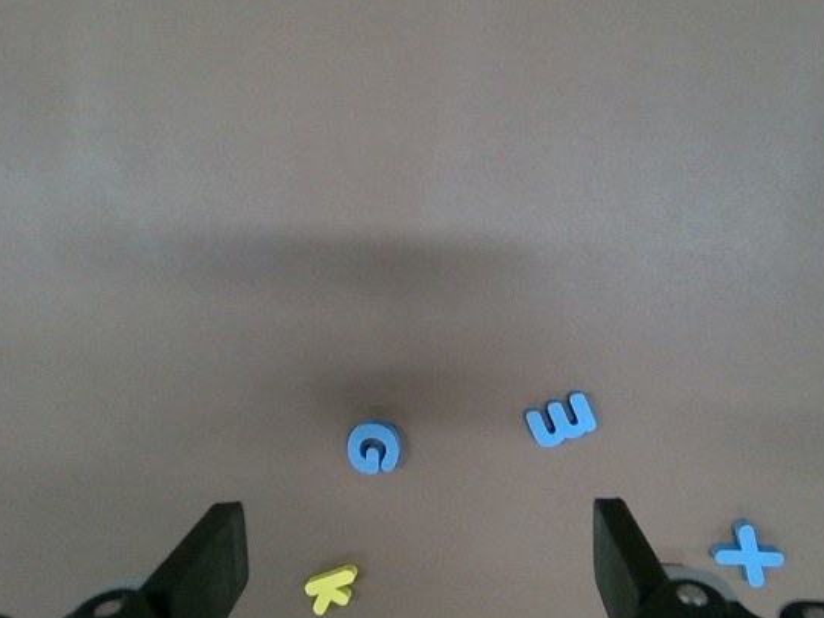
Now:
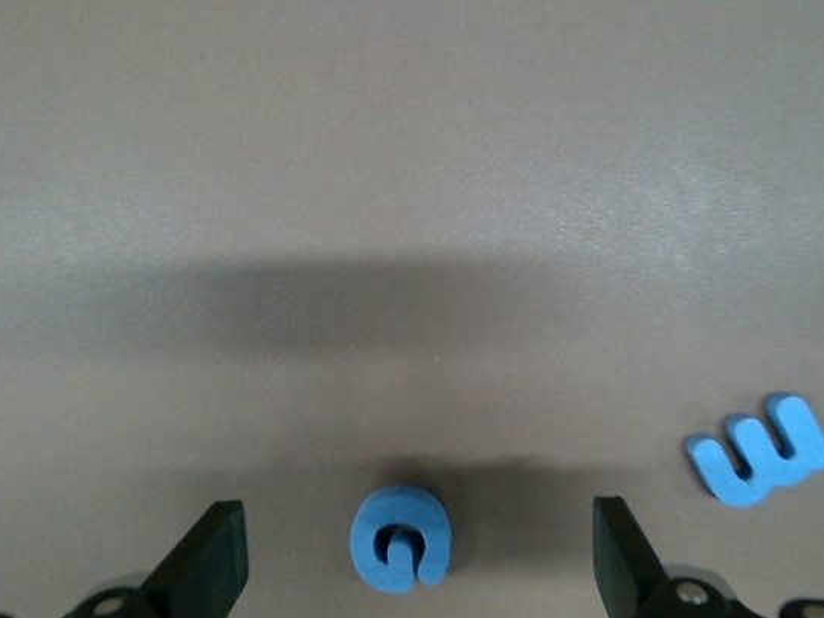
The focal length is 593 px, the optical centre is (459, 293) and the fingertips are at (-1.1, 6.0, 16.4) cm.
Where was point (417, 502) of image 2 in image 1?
[383, 428]
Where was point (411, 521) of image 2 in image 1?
[379, 437]
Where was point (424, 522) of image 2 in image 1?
[386, 439]
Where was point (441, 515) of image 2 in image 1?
[396, 436]
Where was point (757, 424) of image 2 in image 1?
[560, 406]
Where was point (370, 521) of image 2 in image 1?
[358, 436]
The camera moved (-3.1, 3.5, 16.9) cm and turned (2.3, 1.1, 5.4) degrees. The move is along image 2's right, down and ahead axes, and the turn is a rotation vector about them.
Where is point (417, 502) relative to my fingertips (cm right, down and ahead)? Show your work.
Same point in image 1: (383, 428)
Lens distortion: small
Corrected for the turn = (383, 428) rotated by (-2.3, -1.1, -5.4) degrees = (385, 461)
Disparity in y = 461 - 502 = -41 px
Pixels from centre = 461 - 293 = 168 px
Depth = (focal length * move down - pixels from centre * move ahead) / disparity = (593 * 3.5 - 168 * 16.9) / (-41) = (2075.5 - 2839.2) / (-41) = -763.7 / (-41) = 18.6 cm
Right of the camera = (x - centre x) * depth / focal length = (417 - 459) * 18.6 / 593 = -1.3 cm
Down from the camera = (y - centre y) * depth / focal length = (502 - 293) * 18.6 / 593 = 6.6 cm
Offset = (right, down, depth) - fingertips = (-1.3, 6.6, 18.6) - (-1.1, 6.0, 16.4) = (-0.2, 0.6, 2.2) cm
Between the fingers? no
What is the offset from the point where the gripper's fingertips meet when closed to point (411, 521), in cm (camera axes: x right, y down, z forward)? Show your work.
Same point in image 1: (379, 437)
Lens distortion: small
Corrected for the turn = (379, 437) rotated by (-2.3, -1.1, -5.4) degrees = (382, 470)
Disparity in y = 470 - 521 = -51 px
Pixels from centre = 470 - 293 = 177 px
Depth = (focal length * move down - pixels from centre * move ahead) / disparity = (593 * 3.5 - 177 * 16.9) / (-51) = (2075.5 - 2991.3) / (-51) = -915.8 / (-51) = 18.0 cm
Right of the camera = (x - centre x) * depth / focal length = (411 - 459) * 18.0 / 593 = -1.5 cm
Down from the camera = (y - centre y) * depth / focal length = (521 - 293) * 18.0 / 593 = 6.9 cm
Offset = (right, down, depth) - fingertips = (-1.5, 6.9, 18.0) - (-1.1, 6.0, 16.4) = (-0.4, 0.9, 1.6) cm
Between the fingers? maybe
